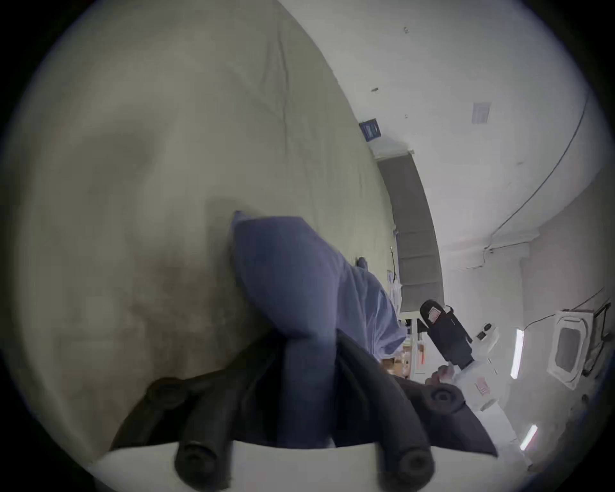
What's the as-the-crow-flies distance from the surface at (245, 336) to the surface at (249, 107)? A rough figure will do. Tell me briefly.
Looks like 14 centimeters.
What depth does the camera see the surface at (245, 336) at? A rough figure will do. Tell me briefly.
Estimated at 8 centimeters.
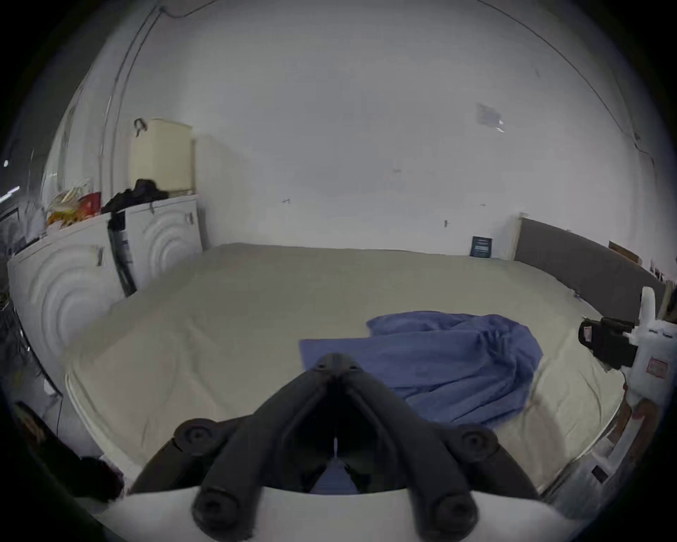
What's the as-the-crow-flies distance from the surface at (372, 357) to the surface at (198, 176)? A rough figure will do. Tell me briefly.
Looks like 150 centimeters.
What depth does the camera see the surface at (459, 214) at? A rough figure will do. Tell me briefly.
Estimated at 107 centimeters.
